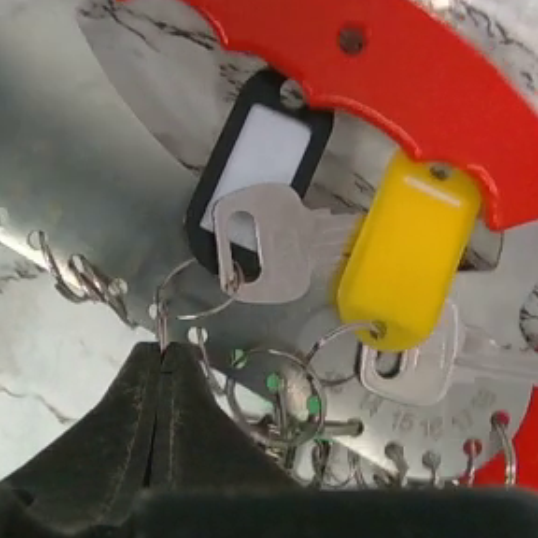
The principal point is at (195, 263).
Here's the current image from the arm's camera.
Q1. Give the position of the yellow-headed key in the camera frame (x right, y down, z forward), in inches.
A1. 1.6, 0.1, 6.0

